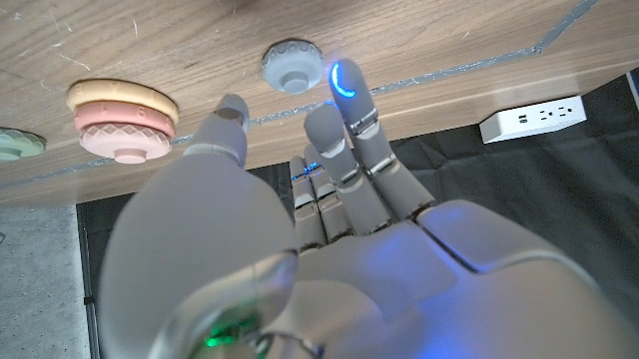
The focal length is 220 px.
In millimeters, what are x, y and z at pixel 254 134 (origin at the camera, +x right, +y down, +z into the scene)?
(-103, -80, 377)

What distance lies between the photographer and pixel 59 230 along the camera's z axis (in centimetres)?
75.1

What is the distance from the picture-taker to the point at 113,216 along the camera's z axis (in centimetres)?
76.4

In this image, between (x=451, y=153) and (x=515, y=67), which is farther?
(x=451, y=153)

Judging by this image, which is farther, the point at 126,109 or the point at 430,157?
the point at 430,157

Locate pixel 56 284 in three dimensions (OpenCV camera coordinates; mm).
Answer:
(-850, 302, 730)

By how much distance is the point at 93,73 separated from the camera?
0.641ft

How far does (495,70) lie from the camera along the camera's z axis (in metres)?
0.286

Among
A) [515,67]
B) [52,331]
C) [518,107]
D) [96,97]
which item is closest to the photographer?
[96,97]

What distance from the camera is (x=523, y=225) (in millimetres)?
469

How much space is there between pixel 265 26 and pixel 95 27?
118 millimetres

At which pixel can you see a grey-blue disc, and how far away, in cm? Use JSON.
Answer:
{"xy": [293, 65], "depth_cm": 19.8}

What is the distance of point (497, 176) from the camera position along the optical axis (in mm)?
486

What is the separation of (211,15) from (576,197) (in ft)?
2.250

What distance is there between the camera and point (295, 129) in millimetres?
380

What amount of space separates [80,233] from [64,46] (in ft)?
3.065

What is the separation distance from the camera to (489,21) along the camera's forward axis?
203mm

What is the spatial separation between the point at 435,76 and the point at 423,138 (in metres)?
0.263
